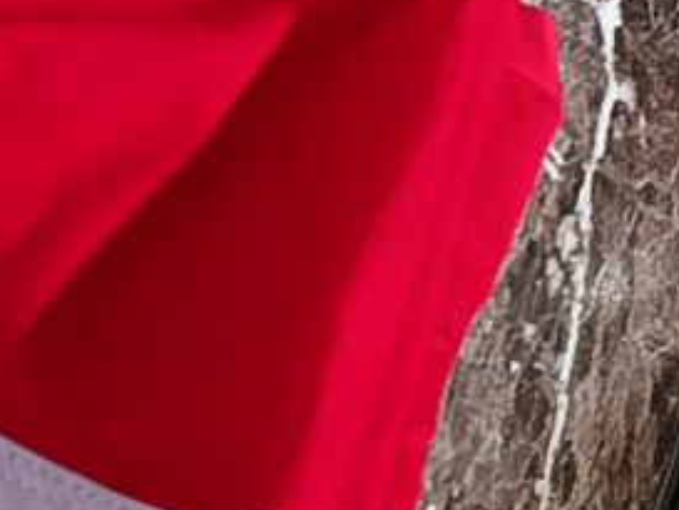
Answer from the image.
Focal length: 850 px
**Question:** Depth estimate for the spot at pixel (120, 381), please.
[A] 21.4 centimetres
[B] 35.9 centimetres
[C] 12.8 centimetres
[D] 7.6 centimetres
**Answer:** C

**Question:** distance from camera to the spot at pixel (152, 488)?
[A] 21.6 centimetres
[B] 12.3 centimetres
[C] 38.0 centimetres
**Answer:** B

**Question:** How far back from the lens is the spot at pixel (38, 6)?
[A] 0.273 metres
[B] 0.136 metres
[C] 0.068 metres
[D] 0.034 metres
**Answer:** B

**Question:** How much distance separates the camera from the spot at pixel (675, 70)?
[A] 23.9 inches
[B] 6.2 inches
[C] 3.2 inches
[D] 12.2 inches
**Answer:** D

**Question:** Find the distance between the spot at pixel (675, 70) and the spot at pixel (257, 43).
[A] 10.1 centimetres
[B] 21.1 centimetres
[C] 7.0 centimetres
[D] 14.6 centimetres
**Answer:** B

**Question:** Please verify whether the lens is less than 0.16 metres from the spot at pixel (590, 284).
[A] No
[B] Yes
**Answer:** A

